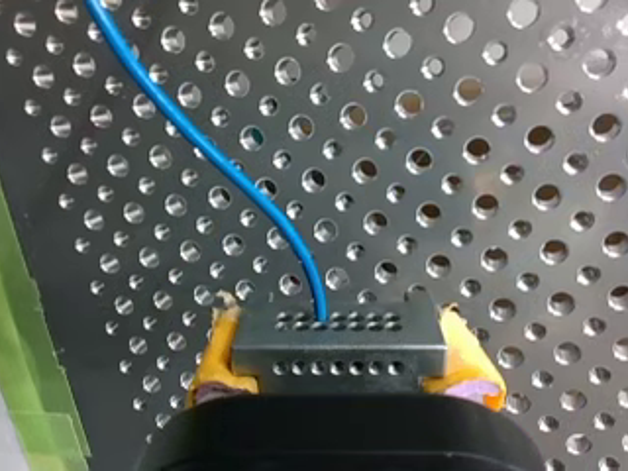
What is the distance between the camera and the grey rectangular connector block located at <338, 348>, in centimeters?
10.9 centimeters.
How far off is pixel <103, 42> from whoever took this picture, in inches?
9.0 inches.
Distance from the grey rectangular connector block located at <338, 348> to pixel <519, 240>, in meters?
0.122 meters.
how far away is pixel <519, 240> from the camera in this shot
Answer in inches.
8.2 inches.
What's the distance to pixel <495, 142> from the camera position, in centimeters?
20.0 centimeters.
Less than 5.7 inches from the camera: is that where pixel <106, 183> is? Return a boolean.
False
